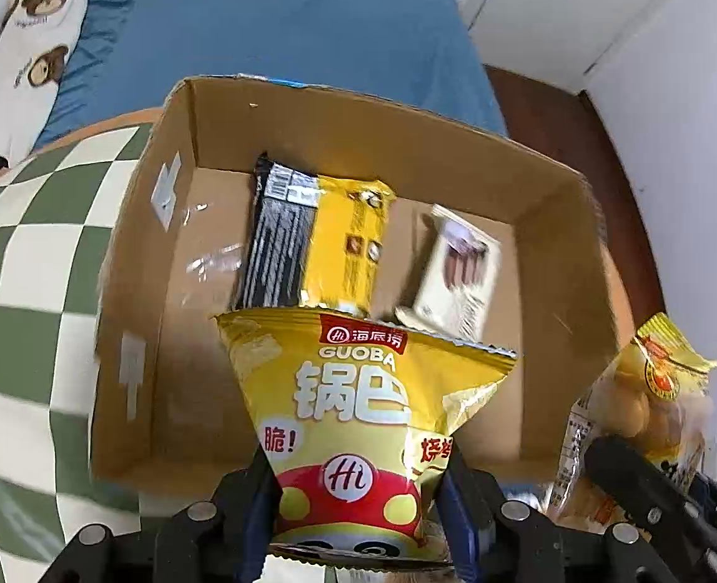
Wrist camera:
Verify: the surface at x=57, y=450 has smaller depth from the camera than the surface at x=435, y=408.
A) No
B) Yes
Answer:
A
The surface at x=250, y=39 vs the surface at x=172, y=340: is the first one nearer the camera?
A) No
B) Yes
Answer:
A
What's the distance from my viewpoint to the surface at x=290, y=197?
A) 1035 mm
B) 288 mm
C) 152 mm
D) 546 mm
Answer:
B
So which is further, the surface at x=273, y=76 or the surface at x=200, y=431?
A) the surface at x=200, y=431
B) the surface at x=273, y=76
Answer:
B
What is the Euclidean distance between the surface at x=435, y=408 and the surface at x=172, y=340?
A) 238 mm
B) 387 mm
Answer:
A
